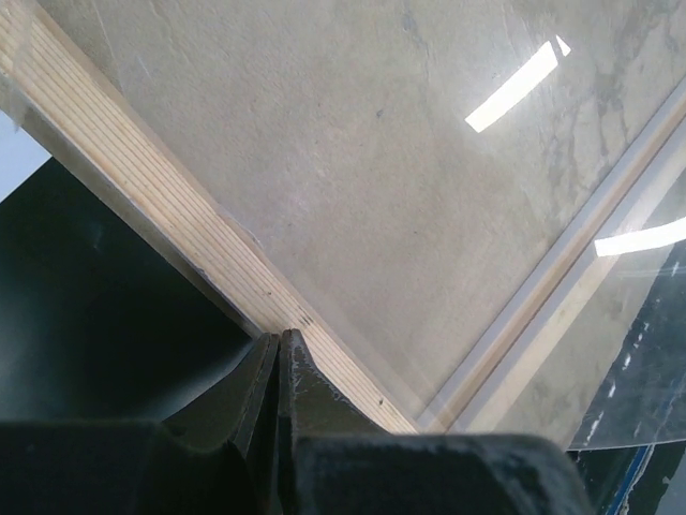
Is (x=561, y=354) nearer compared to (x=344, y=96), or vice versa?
(x=344, y=96)

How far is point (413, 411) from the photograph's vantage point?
212mm

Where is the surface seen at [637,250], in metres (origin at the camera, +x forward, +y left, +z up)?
(0.292, -0.177, 0.004)

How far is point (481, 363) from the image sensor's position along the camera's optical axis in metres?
0.232

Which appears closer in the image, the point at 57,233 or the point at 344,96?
the point at 57,233

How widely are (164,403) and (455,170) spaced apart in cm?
14.8

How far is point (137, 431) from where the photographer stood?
1.23 inches

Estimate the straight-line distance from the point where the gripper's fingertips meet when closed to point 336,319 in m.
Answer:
0.040

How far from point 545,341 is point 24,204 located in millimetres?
248

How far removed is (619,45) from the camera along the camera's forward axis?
249 millimetres

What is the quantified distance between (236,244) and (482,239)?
129 mm

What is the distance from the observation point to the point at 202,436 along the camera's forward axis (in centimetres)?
6.7

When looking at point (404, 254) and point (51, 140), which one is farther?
point (404, 254)

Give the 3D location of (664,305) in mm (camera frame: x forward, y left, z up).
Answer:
(312, -207, -31)

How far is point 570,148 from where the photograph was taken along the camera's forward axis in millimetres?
242

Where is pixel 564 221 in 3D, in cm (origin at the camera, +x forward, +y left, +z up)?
(24.8, -11.4, 1.9)

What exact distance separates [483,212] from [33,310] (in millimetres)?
181

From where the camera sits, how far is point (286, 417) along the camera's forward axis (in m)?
0.078

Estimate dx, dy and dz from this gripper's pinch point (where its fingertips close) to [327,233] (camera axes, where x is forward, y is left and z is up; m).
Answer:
(0.028, -0.014, 0.035)

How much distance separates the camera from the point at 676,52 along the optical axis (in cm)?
27.7

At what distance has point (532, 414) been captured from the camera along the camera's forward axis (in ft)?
0.858

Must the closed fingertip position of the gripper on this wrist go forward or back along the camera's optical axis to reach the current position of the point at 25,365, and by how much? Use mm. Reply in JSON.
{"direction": "back", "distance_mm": 26}

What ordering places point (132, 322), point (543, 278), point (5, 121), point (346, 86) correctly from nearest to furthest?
1. point (5, 121)
2. point (132, 322)
3. point (346, 86)
4. point (543, 278)

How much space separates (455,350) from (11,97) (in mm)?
194

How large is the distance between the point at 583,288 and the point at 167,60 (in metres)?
0.243

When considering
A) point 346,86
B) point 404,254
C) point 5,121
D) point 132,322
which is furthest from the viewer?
point 404,254

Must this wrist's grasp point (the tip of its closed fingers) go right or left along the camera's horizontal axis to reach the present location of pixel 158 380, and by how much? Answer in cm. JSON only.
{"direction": "left", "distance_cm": 3.8}
